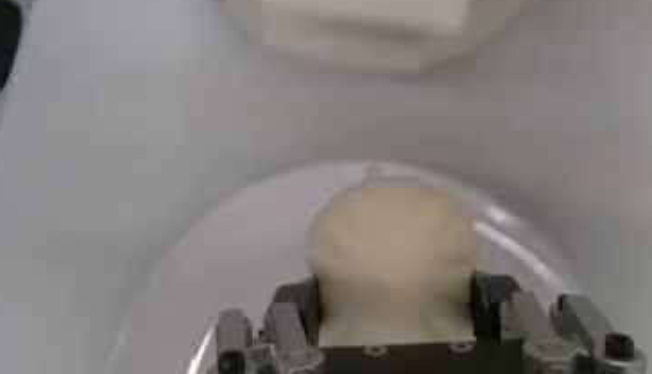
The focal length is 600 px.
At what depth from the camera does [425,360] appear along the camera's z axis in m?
0.16

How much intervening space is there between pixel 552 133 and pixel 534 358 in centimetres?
30.5

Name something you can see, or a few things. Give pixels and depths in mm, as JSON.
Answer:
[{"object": "plate", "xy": [174, 299], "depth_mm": 385}]

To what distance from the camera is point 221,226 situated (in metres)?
0.39

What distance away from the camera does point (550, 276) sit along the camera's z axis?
38.9cm

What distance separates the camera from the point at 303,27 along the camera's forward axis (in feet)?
0.94

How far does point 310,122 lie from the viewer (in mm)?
418

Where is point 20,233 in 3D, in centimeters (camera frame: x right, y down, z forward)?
(-19.7, 2.9, 40.0)

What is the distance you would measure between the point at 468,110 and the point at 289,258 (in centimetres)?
16.5

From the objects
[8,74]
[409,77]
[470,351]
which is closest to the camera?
[470,351]

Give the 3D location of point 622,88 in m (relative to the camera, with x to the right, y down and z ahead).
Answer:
(0.222, -0.074, 0.426)

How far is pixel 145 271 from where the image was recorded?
15.69 inches

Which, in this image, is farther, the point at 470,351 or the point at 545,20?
the point at 545,20

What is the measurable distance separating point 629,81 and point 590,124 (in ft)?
0.16

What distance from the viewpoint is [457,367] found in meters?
0.16

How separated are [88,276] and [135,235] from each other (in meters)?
0.04

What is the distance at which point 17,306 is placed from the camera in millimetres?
393

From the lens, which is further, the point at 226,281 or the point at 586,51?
the point at 586,51
